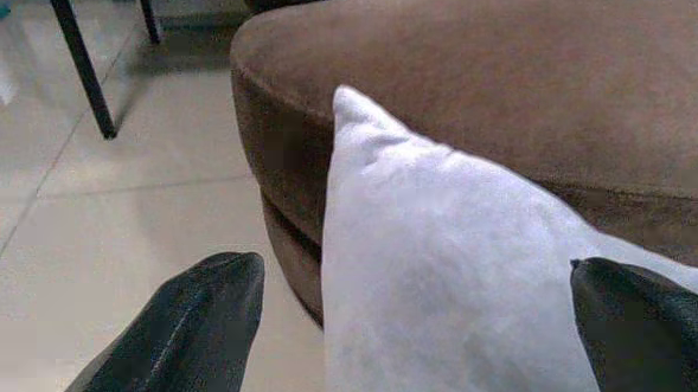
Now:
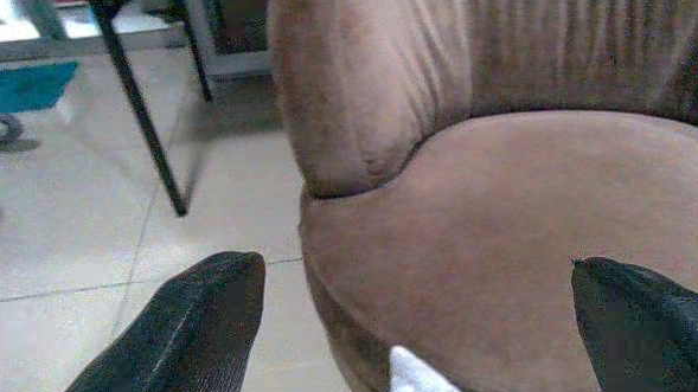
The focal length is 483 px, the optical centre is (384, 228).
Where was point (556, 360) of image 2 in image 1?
[570, 109]
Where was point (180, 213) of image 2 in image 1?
[107, 137]
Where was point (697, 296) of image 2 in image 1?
on the gripper
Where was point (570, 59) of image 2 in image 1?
out of view
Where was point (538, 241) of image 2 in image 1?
[534, 10]
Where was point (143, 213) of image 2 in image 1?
[63, 136]
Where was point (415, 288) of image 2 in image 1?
[372, 56]
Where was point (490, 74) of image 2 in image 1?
out of view
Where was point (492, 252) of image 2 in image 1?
[474, 19]
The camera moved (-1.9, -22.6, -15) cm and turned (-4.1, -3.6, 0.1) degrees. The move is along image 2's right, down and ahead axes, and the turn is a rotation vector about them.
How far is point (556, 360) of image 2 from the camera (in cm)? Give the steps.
Same point in image 1: (570, 109)
Lens distortion: small
Without the rotation = (570, 109) rotated by (4.1, 3.6, -0.1) degrees = (610, 67)
Shift in y = 67 - 360 = -293 px
Pixels from centre = 67 - 228 = -161 px
Depth = (focal length * move down - pixels from centre * move ahead) / shift = (483 * (-22.6) - (-161) * (-15)) / (-293) = (-10915.8 - 2415) / (-293) = -13330.8 / (-293) = 45.5 cm
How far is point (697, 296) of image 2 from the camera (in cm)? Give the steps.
Same point in image 1: it moves with the camera, so can't triangulate
Depth ~ 7.5 cm
